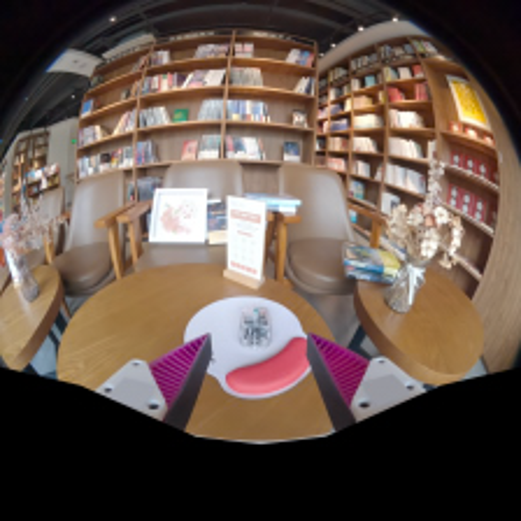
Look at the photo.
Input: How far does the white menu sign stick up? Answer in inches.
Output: Approx. 8.1 inches.
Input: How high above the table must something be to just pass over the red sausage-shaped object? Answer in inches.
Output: Approx. 0.9 inches.
